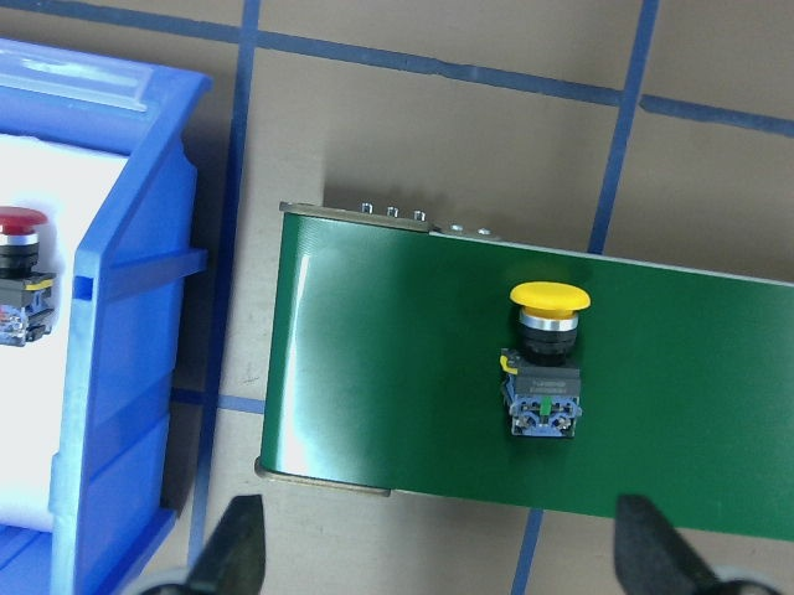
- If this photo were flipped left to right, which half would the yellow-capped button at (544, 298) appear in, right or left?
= left
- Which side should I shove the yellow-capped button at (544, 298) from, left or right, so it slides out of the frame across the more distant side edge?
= right
